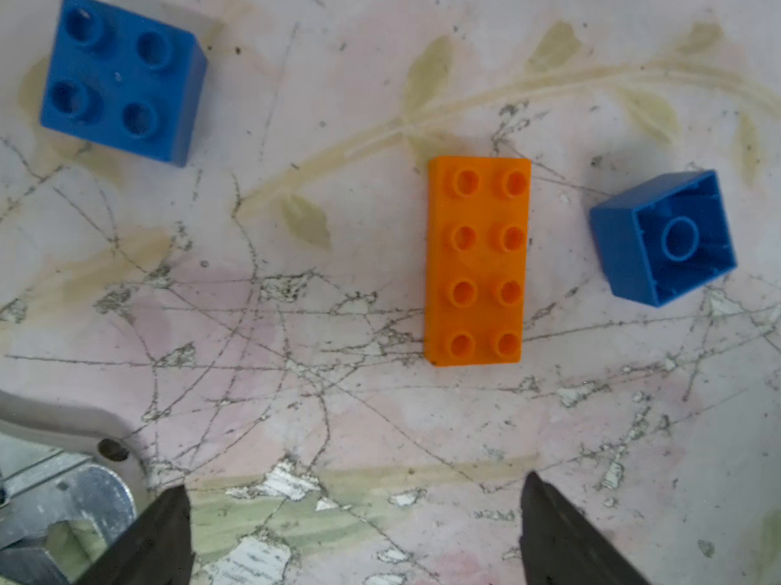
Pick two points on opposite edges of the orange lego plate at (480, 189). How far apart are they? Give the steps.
Actual size: about 3.3 cm
Edge pixels: (427, 260), (524, 262)
Apparent size = sqrt((524 - 427)^2 + (262 - 260)^2) = 97 px
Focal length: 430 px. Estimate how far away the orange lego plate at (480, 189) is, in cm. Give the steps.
Distance from the camera = focal length * actual size / apparent size = 430 * 3.3 / 97 = 14.6 cm
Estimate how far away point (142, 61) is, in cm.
10.5
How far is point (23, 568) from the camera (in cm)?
12.5
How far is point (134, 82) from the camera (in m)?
0.109
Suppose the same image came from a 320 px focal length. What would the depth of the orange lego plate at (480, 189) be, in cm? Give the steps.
Distance from the camera = focal length * actual size / apparent size = 320 * 3.3 / 97 = 10.9 cm
